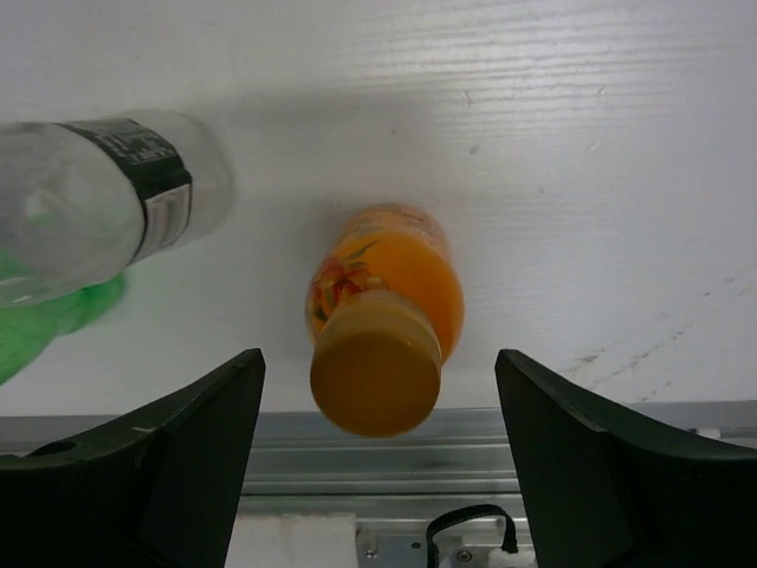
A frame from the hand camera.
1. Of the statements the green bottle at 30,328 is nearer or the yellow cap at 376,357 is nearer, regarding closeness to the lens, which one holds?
The yellow cap is nearer
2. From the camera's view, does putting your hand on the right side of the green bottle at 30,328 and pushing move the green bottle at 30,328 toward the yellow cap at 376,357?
No
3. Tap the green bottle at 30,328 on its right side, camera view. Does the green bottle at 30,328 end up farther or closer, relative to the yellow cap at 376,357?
Farther
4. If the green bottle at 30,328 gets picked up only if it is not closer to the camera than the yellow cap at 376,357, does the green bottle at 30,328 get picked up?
Yes
